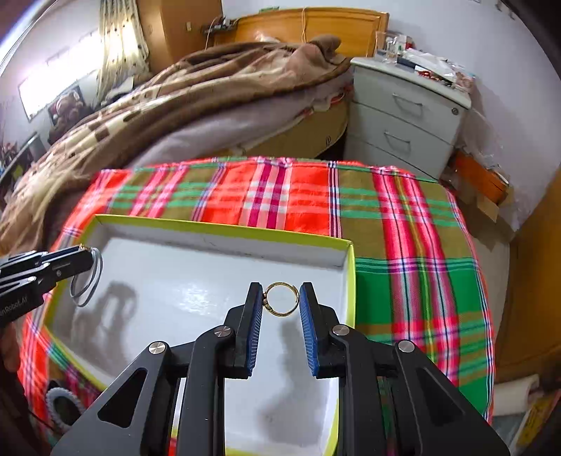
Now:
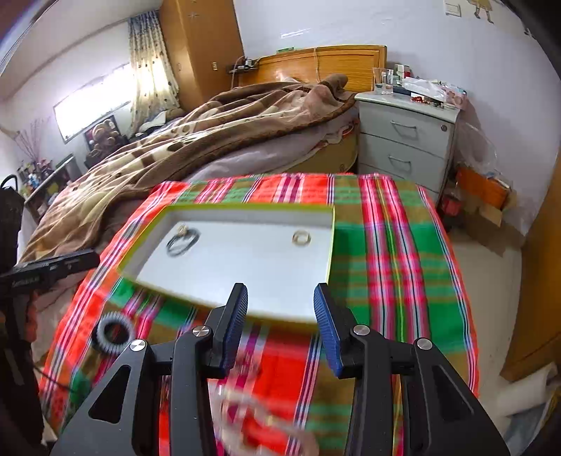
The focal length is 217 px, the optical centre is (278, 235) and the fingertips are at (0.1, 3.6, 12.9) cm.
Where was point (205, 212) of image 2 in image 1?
[141, 230]
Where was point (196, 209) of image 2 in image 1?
[130, 224]
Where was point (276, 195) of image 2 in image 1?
[249, 197]
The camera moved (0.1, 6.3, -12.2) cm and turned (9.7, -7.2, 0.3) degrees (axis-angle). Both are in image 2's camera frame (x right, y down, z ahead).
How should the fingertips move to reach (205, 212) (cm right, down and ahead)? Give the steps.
Match in image 1: (141, 230)
Lens distortion: large, but it has little effect on this depth
Corrected for the turn = (141, 230) rotated by (-9.7, 7.2, -0.3) degrees = (175, 267)
Parallax in y = 267 - 212 = 55 px
Pixels from centre = 267 - 235 = 32 px
Depth = (focal length · move down - pixels from centre · move ahead) / parallax = (217 · 6.3 - 32 · (-12.2)) / 55 = (1367.1 - (-390.4)) / 55 = 1757.5 / 55 = 32.0 cm
Right of the camera ≈ -11.3 cm
Down from the camera ≈ -3.5 cm
From the fingertips = (right, down, depth) - fingertips = (-11.3, -3.5, 32.0) - (0.1, 3.6, 12.9) = (-11.4, -7.1, 19.1) cm
Between the fingers? no
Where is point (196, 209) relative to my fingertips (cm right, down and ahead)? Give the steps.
Match in image 1: (130, 224)
Lens distortion: large, but it has little effect on this depth
Corrected for the turn = (130, 224) rotated by (-9.7, 7.2, -0.3) degrees = (166, 261)
Parallax in y = 261 - 209 = 52 px
Pixels from centre = 261 - 235 = 26 px
Depth = (focal length · move down - pixels from centre · move ahead) / parallax = (217 · 6.3 - 26 · (-12.2)) / 52 = (1367.1 - (-317.2)) / 52 = 1684.3 / 52 = 32.4 cm
Right of the camera ≈ -13.1 cm
Down from the camera ≈ -4.2 cm
From the fingertips = (right, down, depth) - fingertips = (-13.1, -4.2, 32.4) - (0.1, 3.6, 12.9) = (-13.2, -7.8, 19.5) cm
Between the fingers? no
